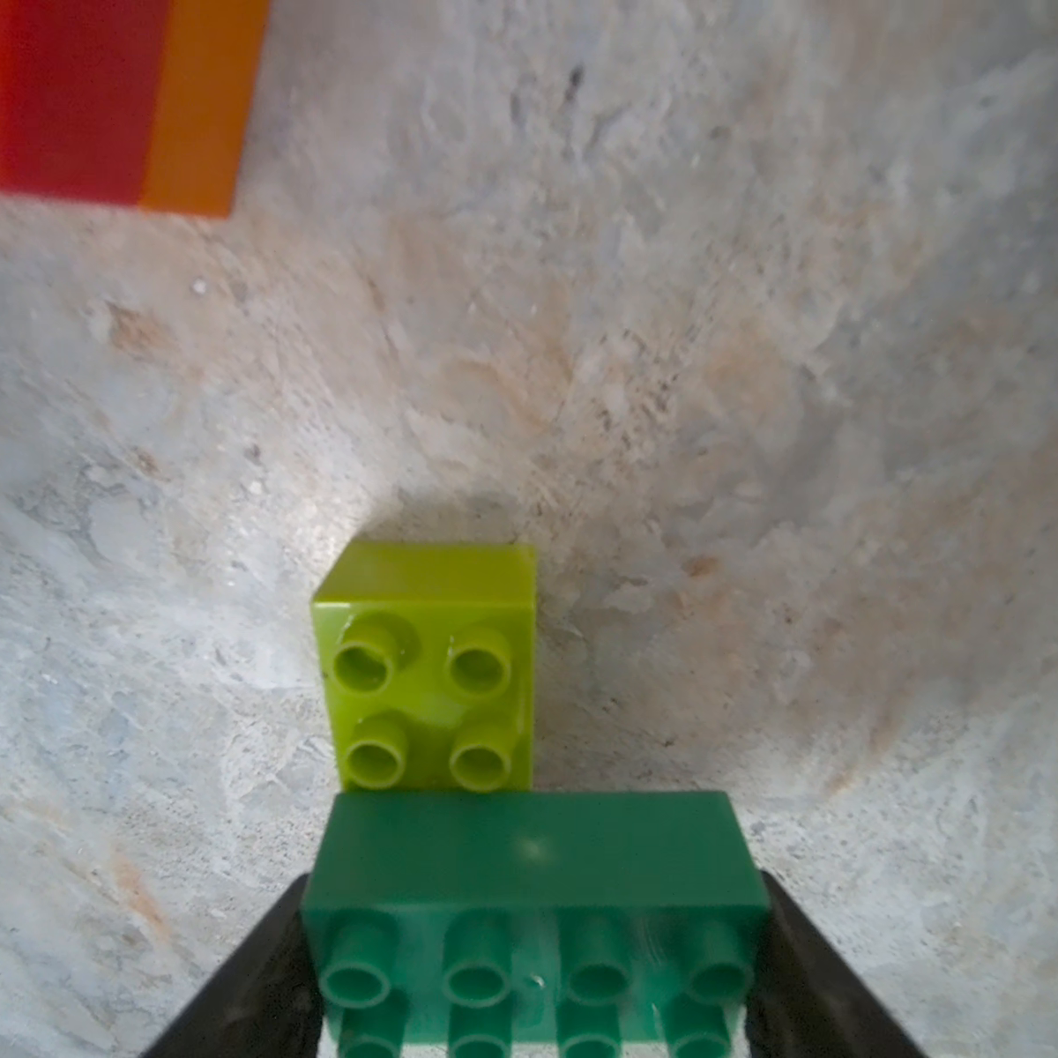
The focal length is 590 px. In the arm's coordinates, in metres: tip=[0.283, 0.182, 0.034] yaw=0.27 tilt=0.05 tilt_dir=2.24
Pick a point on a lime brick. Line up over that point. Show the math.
Lime brick: at (435, 670)
Spot straight below the gripper: (525, 899)
Offset right in the picture ~ -0.014 m
Offset up in the picture ~ 0.037 m
Picture right, in the arm's axes = (cos(yaw), sin(yaw)) = (cos(0.27), sin(0.27)) = (0.964, 0.267)
Picture up, in the arm's axes = (-sin(yaw), cos(yaw)) = (-0.267, 0.964)
Move = offset right * picture right + offset up * picture up = -0.014 * (0.964, 0.267) + 0.037 * (-0.267, 0.964) = (-0.023, 0.032) m
Target = tip + move = (0.283, 0.182) + (-0.023, 0.032) = (0.260, 0.214) m
Length of the move = sqrt((-0.023)**2 + 0.032**2) = 0.039 m
Lined up already (within 0.02 m)? 0.039 >= 0.02, so no
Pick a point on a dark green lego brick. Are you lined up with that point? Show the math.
Dark green lego brick: at (529, 916)
Spot straight below the gripper: (525, 899)
Offset right in the picture ~ 0.000 m
Offset up in the picture ~ 0.016 m, ignoring height (the point only appears below the landing spot because of the viewpoint)
Picture right, in the arm's axes = (cos(yaw), sin(yaw)) = (cos(0.27), sin(0.27)) = (0.964, 0.267)
Picture up, in the arm's axes = (-sin(yaw), cos(yaw)) = (-0.267, 0.964)
Move = offset right * picture right + offset up * picture up = 0.000 * (0.964, 0.267) + 0.016 * (-0.267, 0.964) = (-0.004, 0.015) m
Target = tip + move = (0.283, 0.182) + (-0.004, 0.015) = (0.279, 0.197) m
Length of the move = sqrt((-0.004)**2 + 0.015**2) = 0.016 m
Lined up (within 0.02 m)? 0.016 < 0.02, so yes
